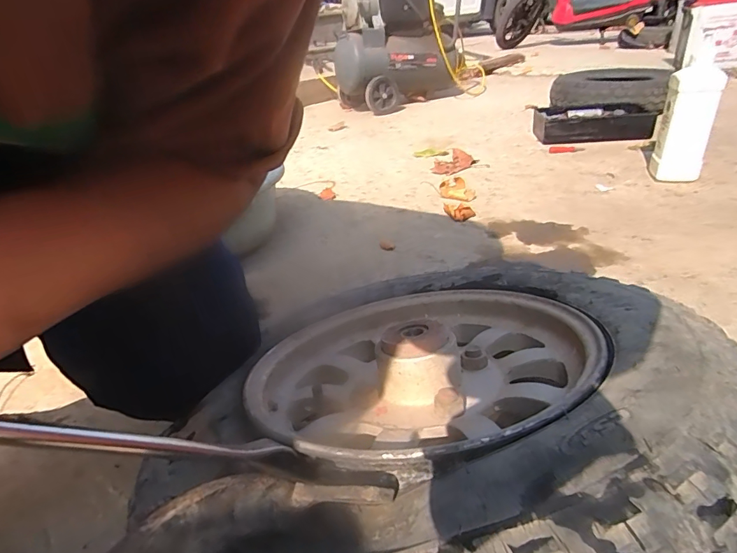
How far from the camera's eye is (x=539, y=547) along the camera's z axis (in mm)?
157

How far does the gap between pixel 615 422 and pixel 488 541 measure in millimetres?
87

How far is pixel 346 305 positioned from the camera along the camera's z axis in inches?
19.74

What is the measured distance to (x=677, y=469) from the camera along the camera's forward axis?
174 mm

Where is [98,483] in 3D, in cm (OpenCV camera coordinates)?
(-26.1, 20.0, 42.4)

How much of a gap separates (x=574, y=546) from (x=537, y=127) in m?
1.334

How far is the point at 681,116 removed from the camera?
85.5 centimetres

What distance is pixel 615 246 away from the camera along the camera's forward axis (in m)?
0.721

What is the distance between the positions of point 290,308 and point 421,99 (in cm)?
162.2

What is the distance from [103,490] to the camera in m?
0.417

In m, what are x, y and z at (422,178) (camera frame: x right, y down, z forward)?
(0.137, -0.252, 1.113)

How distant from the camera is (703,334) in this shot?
10.50 inches

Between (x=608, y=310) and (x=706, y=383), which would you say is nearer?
(x=706, y=383)

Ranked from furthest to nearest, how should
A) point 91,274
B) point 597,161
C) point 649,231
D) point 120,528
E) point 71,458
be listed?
1. point 597,161
2. point 649,231
3. point 71,458
4. point 120,528
5. point 91,274

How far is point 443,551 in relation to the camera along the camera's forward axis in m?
0.165

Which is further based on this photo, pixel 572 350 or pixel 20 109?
pixel 572 350

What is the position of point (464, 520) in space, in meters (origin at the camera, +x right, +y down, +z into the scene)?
(0.039, 0.099, 0.175)

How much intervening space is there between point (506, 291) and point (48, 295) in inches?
14.64

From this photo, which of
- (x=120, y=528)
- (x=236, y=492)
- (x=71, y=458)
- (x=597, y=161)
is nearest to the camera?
(x=236, y=492)

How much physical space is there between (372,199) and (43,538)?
0.808 m

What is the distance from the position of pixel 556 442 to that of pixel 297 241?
0.765 m

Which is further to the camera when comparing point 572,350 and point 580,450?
point 572,350

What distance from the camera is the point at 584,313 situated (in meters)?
0.345
